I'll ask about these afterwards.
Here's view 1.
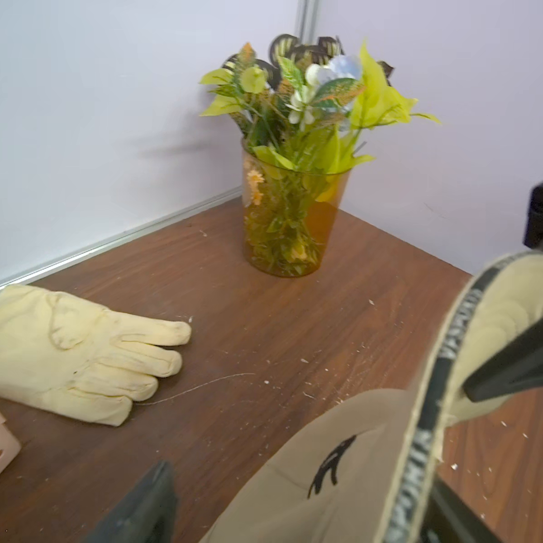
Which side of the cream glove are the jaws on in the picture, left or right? right
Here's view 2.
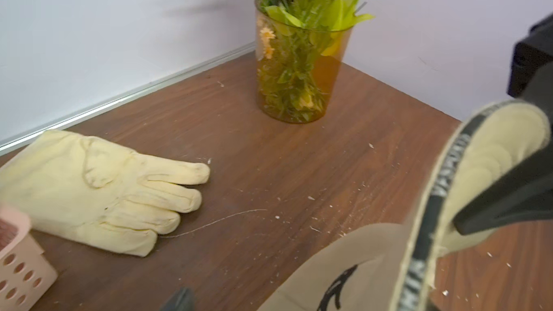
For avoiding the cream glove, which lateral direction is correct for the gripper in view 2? right
